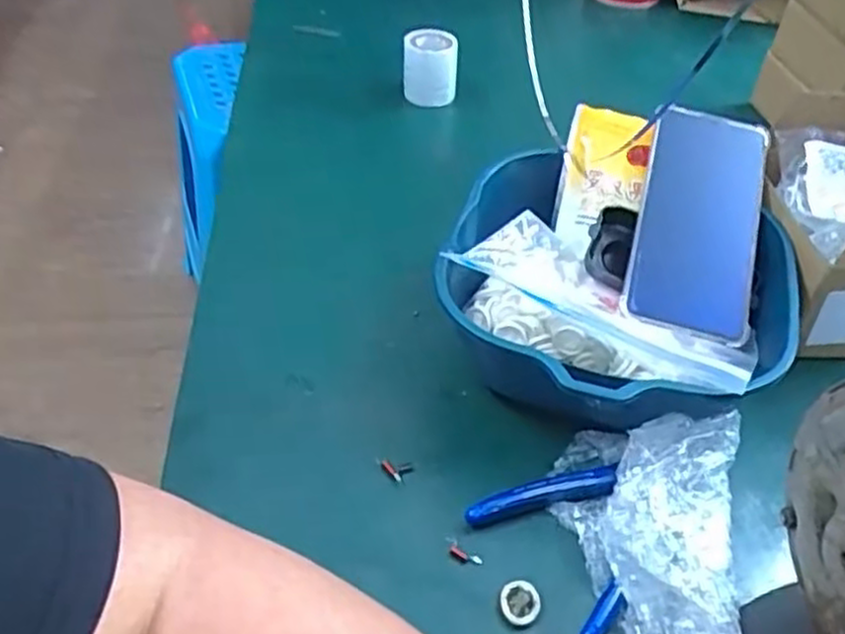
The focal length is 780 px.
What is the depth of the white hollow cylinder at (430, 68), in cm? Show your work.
Opposite edges: (430, 28), (430, 108)
Actual size ~ 7.4 cm
Size in pixels = 108 - 28 = 80 px
Distance from the camera = focal length * actual size / size in pixels = 780 * 7.4 / 80 = 72.2 cm
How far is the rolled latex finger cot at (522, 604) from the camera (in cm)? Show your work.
Opposite edges: (520, 579), (520, 628)
Actual size ~ 2.3 cm
Size in pixels = 628 - 579 = 49 px
Distance from the camera = focal length * actual size / size in pixels = 780 * 2.3 / 49 = 36.6 cm
